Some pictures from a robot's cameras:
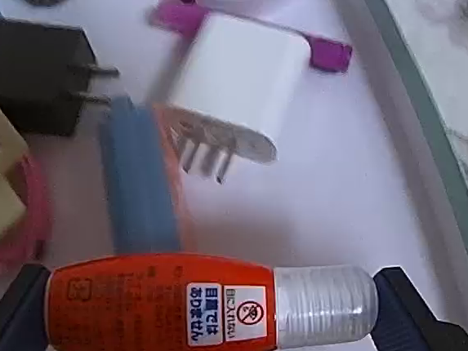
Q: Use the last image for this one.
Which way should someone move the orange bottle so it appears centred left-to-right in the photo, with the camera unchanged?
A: Right
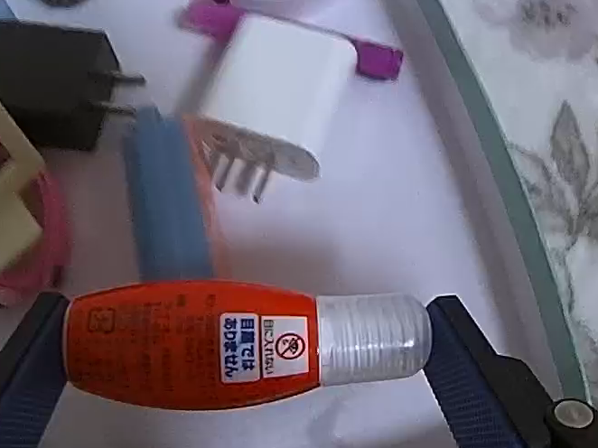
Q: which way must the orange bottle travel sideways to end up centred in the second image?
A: Right
